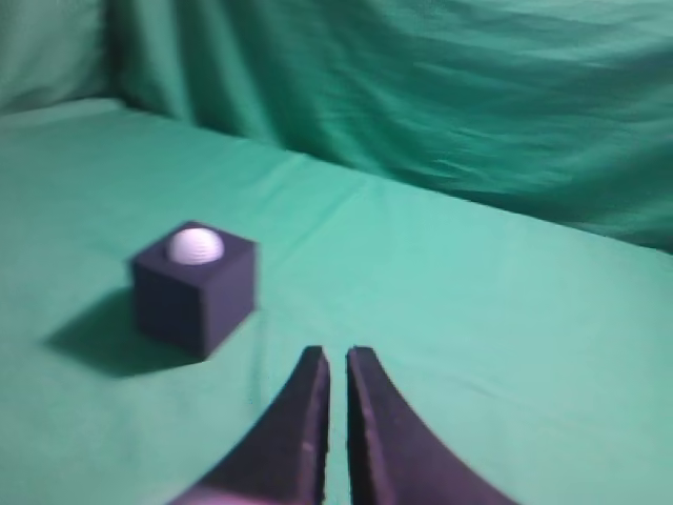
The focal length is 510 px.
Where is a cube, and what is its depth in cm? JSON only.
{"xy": [196, 289], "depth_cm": 41.3}
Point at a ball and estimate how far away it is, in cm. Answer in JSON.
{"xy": [194, 245], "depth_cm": 43.6}
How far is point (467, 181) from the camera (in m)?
0.795
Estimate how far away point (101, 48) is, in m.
0.974
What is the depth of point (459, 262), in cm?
61.9
